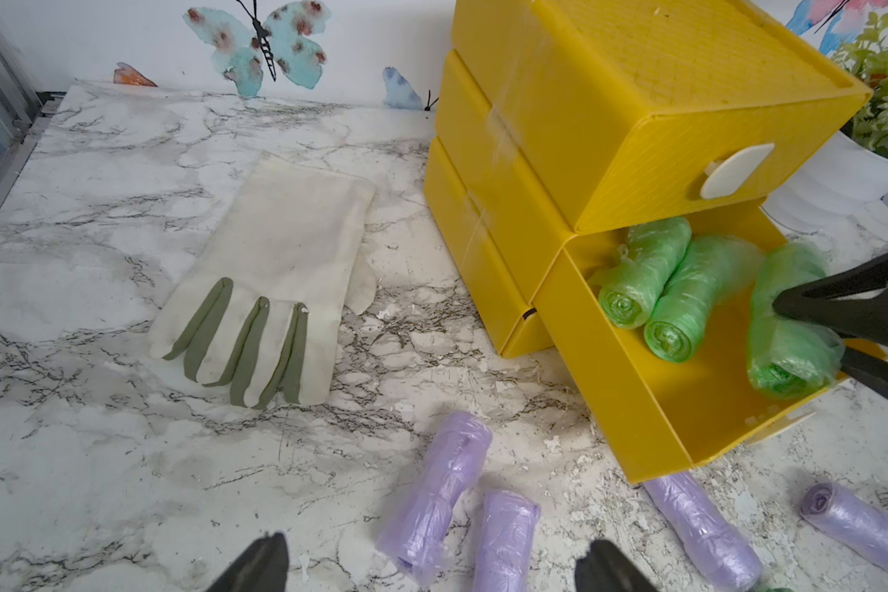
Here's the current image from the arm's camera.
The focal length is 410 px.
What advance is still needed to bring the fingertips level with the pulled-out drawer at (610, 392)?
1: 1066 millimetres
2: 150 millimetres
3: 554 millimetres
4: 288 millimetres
2: 150 millimetres
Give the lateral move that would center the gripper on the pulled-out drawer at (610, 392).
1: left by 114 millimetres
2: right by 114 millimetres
2: right by 114 millimetres
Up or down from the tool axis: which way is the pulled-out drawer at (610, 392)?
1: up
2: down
2: down
